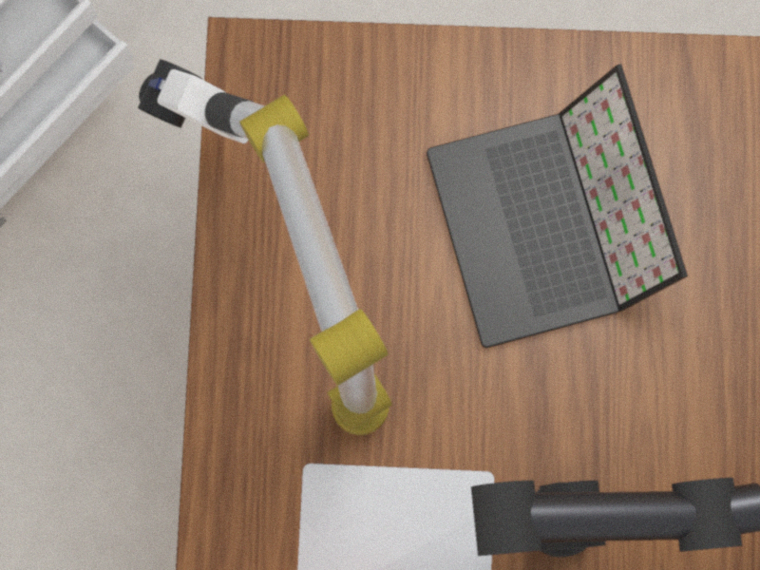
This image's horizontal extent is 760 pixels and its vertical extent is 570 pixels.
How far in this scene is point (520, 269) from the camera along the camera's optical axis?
237.5cm

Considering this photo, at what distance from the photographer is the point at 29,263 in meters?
3.14

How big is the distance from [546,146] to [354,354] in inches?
27.63

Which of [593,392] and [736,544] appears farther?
[593,392]

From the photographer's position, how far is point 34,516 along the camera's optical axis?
120.18 inches

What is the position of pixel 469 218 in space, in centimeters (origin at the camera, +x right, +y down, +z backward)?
(13.3, -9.9, -238.9)

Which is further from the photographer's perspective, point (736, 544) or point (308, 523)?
point (308, 523)

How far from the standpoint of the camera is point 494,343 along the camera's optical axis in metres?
2.35

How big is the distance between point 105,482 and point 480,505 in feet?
4.07

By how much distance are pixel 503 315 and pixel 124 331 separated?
3.323 ft

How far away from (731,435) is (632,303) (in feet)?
0.79

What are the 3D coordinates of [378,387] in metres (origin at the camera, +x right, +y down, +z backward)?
(-0.002, 0.140, -2.219)

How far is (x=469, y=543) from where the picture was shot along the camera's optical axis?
2.31 metres

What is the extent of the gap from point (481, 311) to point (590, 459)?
266 millimetres

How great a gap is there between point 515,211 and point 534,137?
117 millimetres

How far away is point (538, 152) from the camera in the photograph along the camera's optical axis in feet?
7.90

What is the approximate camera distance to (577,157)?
239.1 cm

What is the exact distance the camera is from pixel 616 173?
229.9cm

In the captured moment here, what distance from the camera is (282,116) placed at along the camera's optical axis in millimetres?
2077

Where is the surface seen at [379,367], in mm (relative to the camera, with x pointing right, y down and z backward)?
(-1, 120, -2360)
